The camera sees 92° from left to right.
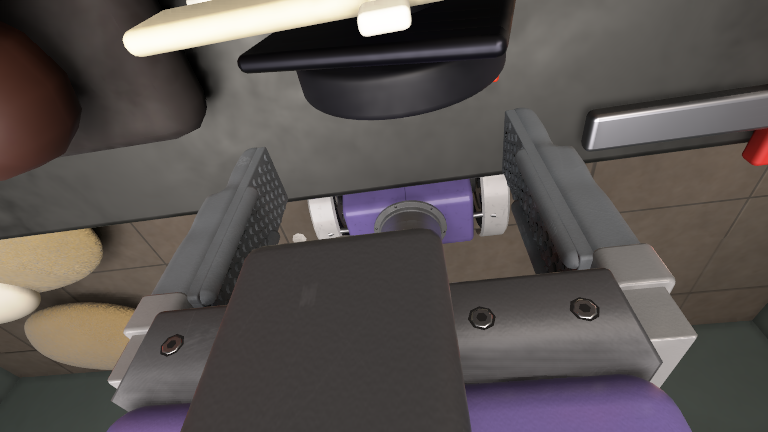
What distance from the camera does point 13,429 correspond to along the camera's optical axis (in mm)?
2207

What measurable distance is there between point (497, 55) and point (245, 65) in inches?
3.97

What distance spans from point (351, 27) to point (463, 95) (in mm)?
56

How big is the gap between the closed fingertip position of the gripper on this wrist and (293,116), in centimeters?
22.7

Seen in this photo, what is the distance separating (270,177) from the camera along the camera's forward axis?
0.152m

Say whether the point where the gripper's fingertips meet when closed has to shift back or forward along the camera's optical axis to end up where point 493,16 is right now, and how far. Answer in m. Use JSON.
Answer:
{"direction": "back", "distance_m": 0.020}

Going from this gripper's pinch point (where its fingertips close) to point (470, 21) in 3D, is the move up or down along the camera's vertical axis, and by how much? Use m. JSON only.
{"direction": "up", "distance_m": 0.047}

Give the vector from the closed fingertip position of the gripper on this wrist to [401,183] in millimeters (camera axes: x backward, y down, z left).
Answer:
(-250, -11, -18)

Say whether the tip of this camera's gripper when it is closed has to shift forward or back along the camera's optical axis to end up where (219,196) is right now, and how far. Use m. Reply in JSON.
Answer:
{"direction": "back", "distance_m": 0.027}

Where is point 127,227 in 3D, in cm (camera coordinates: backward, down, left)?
(-154.1, 4.7, 105.8)

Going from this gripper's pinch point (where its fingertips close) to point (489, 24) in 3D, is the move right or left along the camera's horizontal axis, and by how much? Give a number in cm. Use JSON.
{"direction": "right", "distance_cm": 3.6}

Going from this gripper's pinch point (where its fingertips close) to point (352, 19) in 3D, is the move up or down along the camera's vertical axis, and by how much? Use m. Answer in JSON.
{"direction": "up", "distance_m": 0.064}

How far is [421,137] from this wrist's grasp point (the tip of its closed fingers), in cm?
22.1

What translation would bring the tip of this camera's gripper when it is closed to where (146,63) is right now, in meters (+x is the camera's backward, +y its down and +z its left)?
(-0.113, -0.086, 0.172)

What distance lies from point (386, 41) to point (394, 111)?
0.091 feet

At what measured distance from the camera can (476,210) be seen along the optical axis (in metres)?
1.191

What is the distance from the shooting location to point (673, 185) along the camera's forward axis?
1372 mm

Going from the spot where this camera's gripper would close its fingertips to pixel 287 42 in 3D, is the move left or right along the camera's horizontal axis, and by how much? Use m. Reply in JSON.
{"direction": "left", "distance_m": 0.042}

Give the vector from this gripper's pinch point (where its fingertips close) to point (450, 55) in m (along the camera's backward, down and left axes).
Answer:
(0.028, -0.031, -0.022)

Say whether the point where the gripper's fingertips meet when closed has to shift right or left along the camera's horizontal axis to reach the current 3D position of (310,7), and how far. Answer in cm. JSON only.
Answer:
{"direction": "left", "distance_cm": 2.2}
